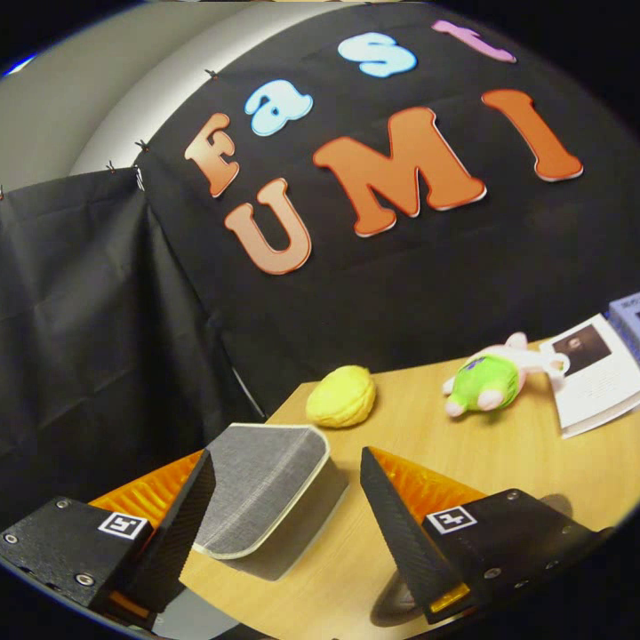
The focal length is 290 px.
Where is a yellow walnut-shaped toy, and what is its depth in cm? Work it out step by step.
Pixel: (340, 403)
Edges: (308, 396), (374, 396)
Span in the image = 374 - 308 = 66 px
Physical span ≈ 14.6 cm
Depth = focal length · physical span / span in the image = 290 · 14.6 / 66 = 64.2 cm
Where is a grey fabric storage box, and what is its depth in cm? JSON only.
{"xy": [281, 481], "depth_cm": 32.5}
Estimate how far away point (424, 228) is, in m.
0.627
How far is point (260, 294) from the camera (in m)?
1.033
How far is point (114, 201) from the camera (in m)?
1.054
